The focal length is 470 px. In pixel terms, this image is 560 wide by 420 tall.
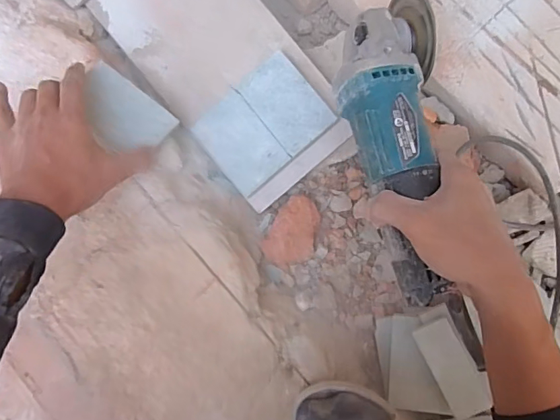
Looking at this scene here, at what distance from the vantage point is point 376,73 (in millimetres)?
366

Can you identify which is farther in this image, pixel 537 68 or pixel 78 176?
pixel 537 68

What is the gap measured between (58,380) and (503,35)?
58.6 cm

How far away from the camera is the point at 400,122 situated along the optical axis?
0.363 metres

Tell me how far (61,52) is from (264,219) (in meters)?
0.275

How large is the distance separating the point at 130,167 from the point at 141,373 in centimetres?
21.4

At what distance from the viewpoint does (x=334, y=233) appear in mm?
551

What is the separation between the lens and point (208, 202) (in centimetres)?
55.0

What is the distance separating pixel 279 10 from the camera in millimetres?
594

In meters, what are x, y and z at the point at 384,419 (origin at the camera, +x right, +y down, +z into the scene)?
(0.104, 0.207, 0.462)

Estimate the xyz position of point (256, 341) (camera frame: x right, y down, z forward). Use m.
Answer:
(-0.023, 0.135, 0.496)

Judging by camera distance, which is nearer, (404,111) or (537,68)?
(404,111)

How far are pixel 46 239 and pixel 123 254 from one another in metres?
0.130

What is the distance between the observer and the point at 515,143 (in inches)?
18.33

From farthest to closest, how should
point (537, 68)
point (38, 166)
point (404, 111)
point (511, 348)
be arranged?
point (537, 68) → point (38, 166) → point (404, 111) → point (511, 348)

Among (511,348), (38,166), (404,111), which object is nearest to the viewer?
(511,348)

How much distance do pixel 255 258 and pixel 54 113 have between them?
24.8 centimetres

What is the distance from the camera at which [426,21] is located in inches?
15.45

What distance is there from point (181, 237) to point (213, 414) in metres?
0.186

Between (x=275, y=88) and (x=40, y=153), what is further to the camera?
(x=275, y=88)

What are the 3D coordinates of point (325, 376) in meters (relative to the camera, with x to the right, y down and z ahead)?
(0.049, 0.174, 0.496)

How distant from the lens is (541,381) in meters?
0.290

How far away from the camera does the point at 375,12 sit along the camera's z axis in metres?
0.390
